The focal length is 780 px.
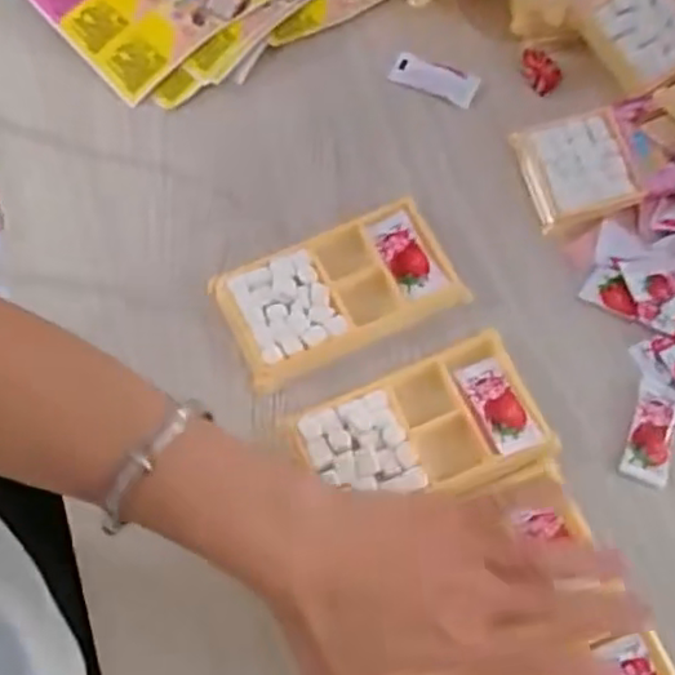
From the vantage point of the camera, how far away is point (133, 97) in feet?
1.750

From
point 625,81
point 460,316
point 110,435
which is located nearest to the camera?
point 110,435

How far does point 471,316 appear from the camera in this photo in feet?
1.518

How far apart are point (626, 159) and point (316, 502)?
0.306 meters

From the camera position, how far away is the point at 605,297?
46.5 centimetres

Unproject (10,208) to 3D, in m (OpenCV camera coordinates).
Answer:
(-0.204, -0.081, 0.503)

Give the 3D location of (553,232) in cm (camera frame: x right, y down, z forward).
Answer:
(13.4, -6.5, 48.0)

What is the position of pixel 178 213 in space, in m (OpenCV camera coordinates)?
(-0.099, -0.077, 0.495)

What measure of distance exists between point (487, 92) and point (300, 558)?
35.9 centimetres

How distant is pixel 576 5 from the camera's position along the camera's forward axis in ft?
1.747

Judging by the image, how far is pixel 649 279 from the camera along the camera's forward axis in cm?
45.8

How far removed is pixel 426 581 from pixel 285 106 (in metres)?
0.337

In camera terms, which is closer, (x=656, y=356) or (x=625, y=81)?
(x=656, y=356)

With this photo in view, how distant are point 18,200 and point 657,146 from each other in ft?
1.333

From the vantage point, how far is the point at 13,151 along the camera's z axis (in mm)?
522

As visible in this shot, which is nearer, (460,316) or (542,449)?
(542,449)

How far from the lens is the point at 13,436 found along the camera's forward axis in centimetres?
31.3

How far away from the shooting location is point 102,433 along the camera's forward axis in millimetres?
317

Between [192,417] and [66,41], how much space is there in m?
0.335

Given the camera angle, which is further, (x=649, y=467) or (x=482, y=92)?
(x=482, y=92)

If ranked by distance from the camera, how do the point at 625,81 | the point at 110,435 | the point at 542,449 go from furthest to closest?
the point at 625,81, the point at 542,449, the point at 110,435

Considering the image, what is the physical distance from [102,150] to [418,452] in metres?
0.287

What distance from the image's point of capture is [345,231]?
0.475m
